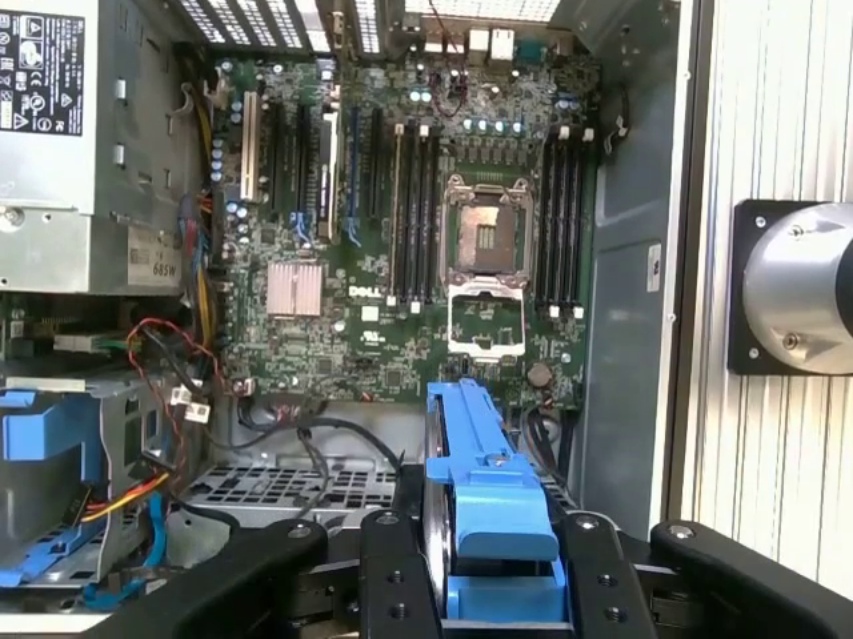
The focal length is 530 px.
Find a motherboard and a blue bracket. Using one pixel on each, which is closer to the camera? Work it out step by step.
Motherboard: pixel (404, 203), depth ≈ 44.4 cm
Blue bracket: pixel (43, 426), depth ≈ 30.7 cm
Comparison: 30.7 < 44.4
Closer to the camera: blue bracket
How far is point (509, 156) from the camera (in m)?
0.443
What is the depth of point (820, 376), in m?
0.499
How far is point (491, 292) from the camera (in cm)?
44.4
